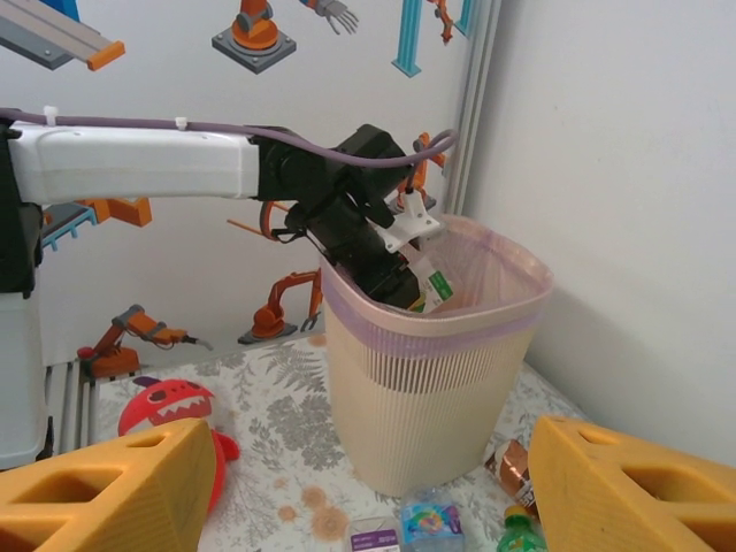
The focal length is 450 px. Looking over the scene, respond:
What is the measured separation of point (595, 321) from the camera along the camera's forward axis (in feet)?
2.49

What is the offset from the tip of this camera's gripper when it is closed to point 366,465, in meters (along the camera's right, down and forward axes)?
(-0.004, 0.217, 0.503)

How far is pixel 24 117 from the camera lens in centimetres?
34.4

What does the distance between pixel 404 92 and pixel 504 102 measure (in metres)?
0.21

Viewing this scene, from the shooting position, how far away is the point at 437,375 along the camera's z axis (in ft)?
1.58

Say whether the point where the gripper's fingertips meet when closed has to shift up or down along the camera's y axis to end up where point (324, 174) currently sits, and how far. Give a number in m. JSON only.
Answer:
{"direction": "up", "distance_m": 0.129}

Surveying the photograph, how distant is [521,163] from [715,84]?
333 millimetres

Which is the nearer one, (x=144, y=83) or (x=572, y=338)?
(x=144, y=83)

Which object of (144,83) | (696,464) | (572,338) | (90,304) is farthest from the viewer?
(572,338)

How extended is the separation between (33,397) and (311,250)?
53.0 centimetres

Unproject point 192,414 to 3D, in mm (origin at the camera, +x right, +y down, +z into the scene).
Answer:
(-230, 182, 587)

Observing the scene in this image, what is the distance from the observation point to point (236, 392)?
0.74m

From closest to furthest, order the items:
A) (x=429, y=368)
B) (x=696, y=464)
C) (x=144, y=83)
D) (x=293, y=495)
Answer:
(x=696, y=464)
(x=429, y=368)
(x=293, y=495)
(x=144, y=83)

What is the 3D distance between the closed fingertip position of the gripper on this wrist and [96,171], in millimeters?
346

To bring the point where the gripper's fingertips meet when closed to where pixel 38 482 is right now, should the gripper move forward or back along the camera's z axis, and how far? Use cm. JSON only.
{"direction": "back", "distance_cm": 2.7}

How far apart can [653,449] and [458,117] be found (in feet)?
2.92

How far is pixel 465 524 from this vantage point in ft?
1.86

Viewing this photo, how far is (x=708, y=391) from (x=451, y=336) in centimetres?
42.6

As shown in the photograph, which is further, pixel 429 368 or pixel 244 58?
pixel 244 58

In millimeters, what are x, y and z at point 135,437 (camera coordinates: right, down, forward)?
(-43, 30, 82)

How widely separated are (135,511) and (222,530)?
56.5 cm

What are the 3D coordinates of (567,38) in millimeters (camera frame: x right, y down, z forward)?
(321, -383, 727)

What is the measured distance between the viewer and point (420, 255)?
0.56 metres

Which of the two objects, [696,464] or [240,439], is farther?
[240,439]

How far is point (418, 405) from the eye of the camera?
50.3 centimetres

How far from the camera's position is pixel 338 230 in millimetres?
455

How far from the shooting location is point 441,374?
0.48 metres
